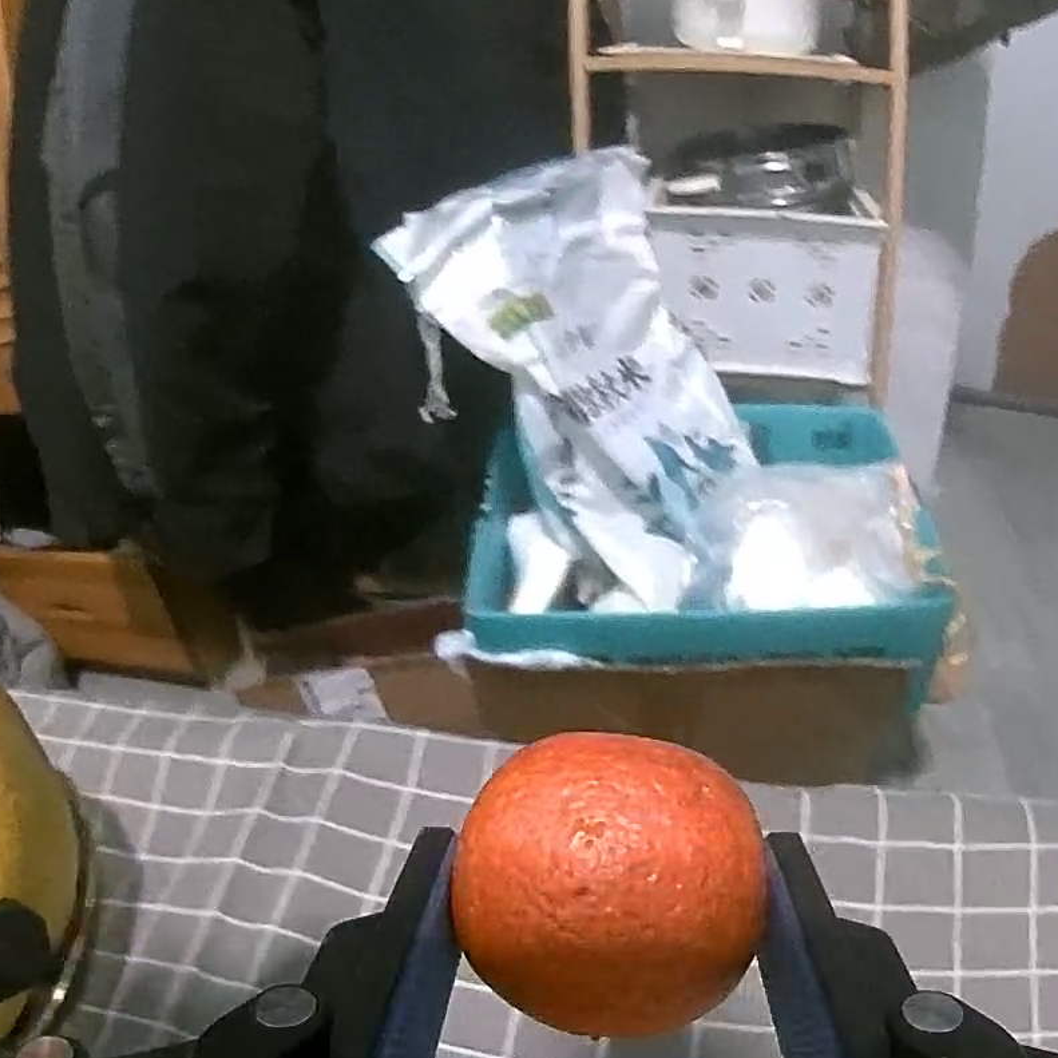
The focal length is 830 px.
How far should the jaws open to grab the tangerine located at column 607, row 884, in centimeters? 4.0 centimetres
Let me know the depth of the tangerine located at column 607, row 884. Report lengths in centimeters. 9.3 centimetres
